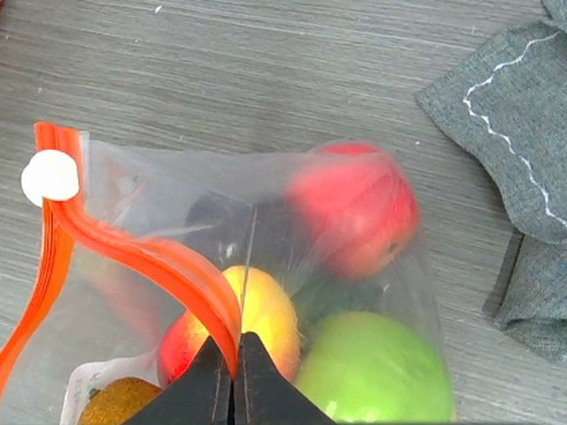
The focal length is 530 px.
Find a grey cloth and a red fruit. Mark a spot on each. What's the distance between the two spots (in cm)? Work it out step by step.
Grey cloth: at (564, 105), depth: about 31.9 cm
Red fruit: at (358, 209), depth: about 34.2 cm
Offset in the image plane: about 13.6 cm
Depth offset = 34.2 - 31.9 = 2.3 cm
Distance = sqrt(offset in the image plane^2 + depth offset^2) = sqrt(13.6^2 + 2.3^2) = 13.8 cm
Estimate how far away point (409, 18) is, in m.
0.351
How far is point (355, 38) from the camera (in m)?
0.360
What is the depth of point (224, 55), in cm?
38.2
